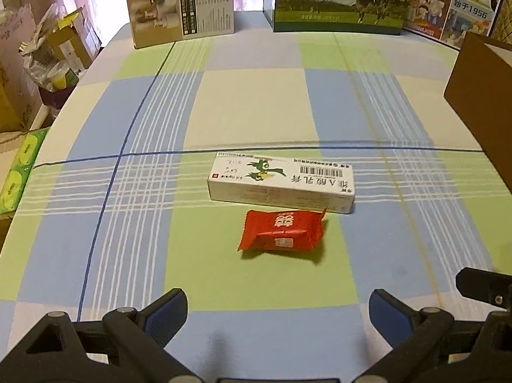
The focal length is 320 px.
The z-distance from the camera to the small green carton at x=14, y=186 is 0.50 metres.
The z-distance from the camera to the red candy packet is 0.23 metres.
A grasp on the red candy packet requires a jaw opening of about 0.03 metres.
Physically, the red candy packet is about 0.06 metres in length.
Between the small green carton at x=14, y=186 and the red candy packet at x=291, y=230, the distance is 0.63 metres.
